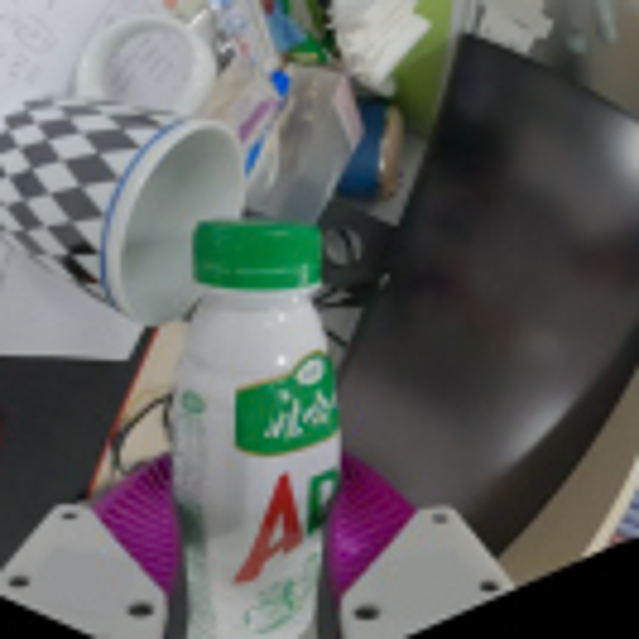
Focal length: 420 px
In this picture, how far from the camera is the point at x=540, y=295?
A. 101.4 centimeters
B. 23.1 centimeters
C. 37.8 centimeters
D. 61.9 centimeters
C
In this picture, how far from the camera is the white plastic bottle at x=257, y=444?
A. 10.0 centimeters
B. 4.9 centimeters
A
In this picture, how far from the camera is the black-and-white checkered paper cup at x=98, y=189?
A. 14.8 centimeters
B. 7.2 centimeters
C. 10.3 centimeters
C
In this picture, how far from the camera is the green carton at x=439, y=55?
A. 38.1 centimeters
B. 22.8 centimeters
A
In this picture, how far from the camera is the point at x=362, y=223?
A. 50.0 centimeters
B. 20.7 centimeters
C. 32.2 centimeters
A
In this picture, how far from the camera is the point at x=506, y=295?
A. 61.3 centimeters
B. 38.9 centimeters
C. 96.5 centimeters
B
